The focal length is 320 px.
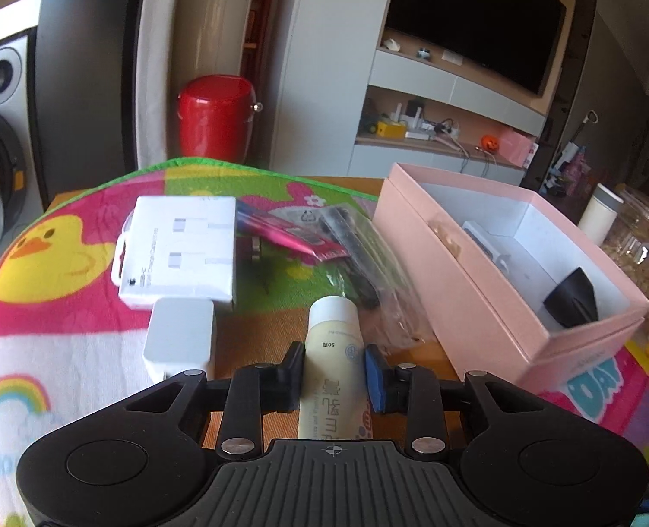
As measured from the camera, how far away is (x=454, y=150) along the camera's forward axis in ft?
6.64

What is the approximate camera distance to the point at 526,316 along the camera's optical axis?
0.440 ft

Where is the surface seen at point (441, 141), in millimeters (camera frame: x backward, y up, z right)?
(-2049, 862, 813)

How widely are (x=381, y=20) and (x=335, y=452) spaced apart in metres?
1.74

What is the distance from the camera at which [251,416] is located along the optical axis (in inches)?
2.76

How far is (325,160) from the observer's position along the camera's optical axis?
5.487 feet

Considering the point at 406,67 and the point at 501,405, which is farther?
the point at 406,67

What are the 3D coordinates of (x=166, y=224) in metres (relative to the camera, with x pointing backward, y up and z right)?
(-0.181, 0.024, -0.097)

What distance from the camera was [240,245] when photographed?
0.22 metres

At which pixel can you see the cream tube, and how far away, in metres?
[334, 356], 0.126 metres

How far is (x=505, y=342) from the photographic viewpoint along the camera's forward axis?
0.476 feet

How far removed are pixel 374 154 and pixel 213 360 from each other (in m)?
1.77

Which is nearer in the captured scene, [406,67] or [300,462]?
[300,462]

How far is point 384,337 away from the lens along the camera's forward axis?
0.625 ft

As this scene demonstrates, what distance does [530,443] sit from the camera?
52 mm

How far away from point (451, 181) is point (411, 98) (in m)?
2.00

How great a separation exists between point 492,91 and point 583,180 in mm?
2446

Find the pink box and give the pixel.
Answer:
(504, 266)

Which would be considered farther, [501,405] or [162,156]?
[162,156]
